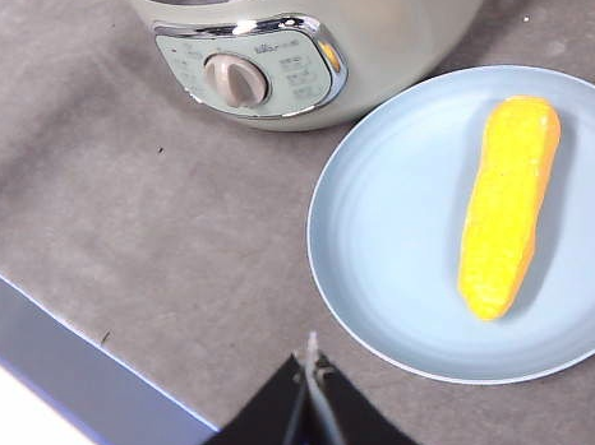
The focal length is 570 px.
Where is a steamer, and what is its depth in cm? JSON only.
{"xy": [401, 14], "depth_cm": 33.2}
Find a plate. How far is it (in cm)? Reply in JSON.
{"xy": [374, 231], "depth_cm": 36.6}
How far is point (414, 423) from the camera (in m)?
0.31
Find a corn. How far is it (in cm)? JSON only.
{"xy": [510, 205], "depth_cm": 30.7}
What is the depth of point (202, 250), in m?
0.41
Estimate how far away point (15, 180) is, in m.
0.51
